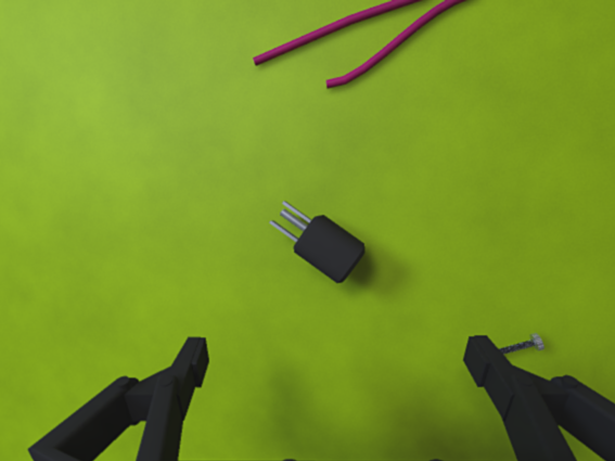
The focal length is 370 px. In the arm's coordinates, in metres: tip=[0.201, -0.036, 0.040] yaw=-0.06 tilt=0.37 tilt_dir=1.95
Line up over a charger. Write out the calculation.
Charger: at (323, 244)
Where the gripper would land: (344, 302)
Gap right in the picture ≈ -0.009 m
Gap up in the picture ≈ 0.039 m
Picture right, in the arm's axes = (cos(yaw), sin(yaw)) = (cos(-0.06), sin(-0.06)) = (0.998, -0.060)
Picture up, in the arm's axes = (-sin(yaw), cos(yaw)) = (0.060, 0.998)
Move = gap right × picture right + gap up × picture up = -0.009 × (0.998, -0.060) + 0.039 × (0.060, 0.998) = (-0.007, 0.039) m
Goal = tip + move = (0.201, -0.036) + (-0.007, 0.039) = (0.194, 0.003) m
Distance to move = √((-0.007)² + 0.039²) = 0.040 m
Lined up before moving (within 0.02 m)? 0.040 ≥ 0.02, so no
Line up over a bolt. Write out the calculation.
Bolt: at (524, 345)
Where the gripper would land: (344, 302)
Gap right in the picture ≈ 0.098 m
Gap up in the picture ≈ -0.019 m
Picture right, in the arm's axes = (cos(yaw), sin(yaw)) = (cos(-0.06), sin(-0.06)) = (0.998, -0.060)
Picture up, in the arm's axes = (-sin(yaw), cos(yaw)) = (0.060, 0.998)
Move = gap right × picture right + gap up × picture up = 0.098 × (0.998, -0.060) + (-0.019) × (0.060, 0.998) = (0.097, -0.025) m
Goal = tip + move = (0.201, -0.036) + (0.097, -0.025) = (0.298, -0.061) m
Distance to move = √(0.097² + (-0.025)²) = 0.100 m
Lined up before moving (within 0.02 m)? 0.100 ≥ 0.02, so no
